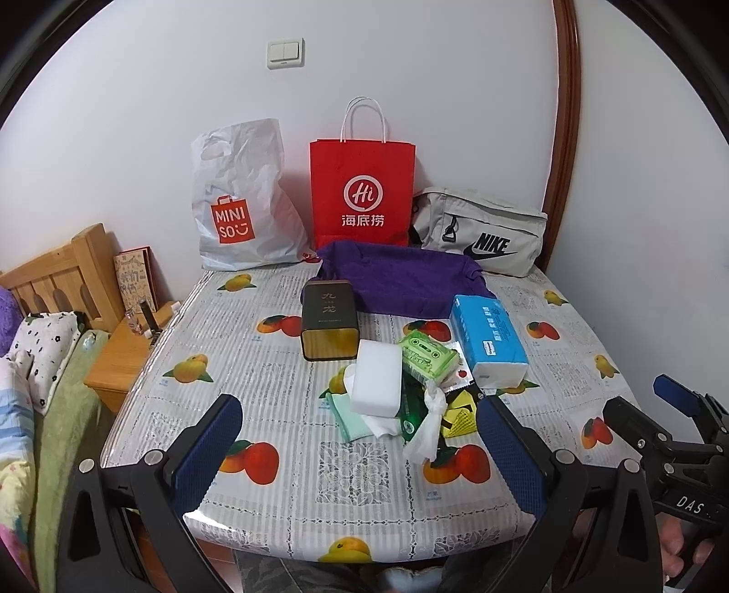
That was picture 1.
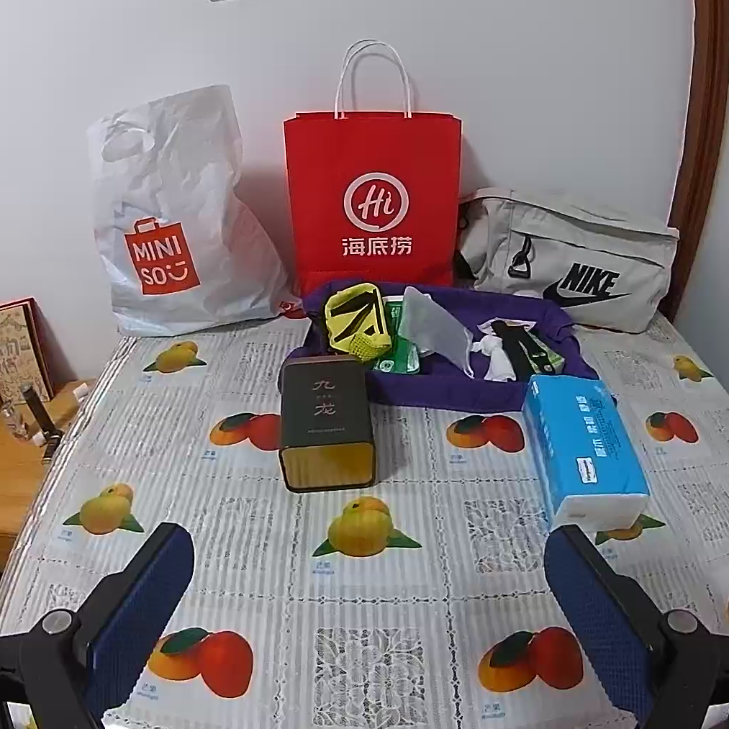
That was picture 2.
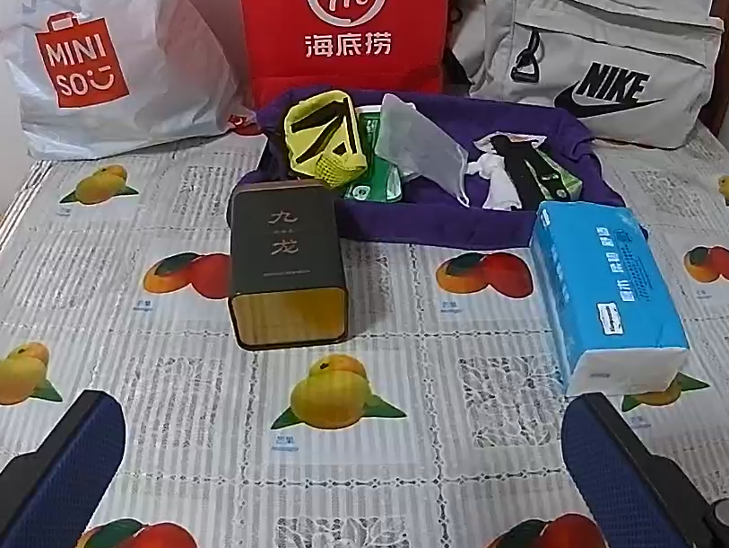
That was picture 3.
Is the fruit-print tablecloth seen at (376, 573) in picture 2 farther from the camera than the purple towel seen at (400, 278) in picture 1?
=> No
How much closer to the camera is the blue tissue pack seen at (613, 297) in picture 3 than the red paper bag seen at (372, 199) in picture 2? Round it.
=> 7 inches
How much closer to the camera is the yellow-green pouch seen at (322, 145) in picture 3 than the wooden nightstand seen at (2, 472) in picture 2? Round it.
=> 4 inches
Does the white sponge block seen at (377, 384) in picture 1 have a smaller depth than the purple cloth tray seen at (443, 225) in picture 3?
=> Yes
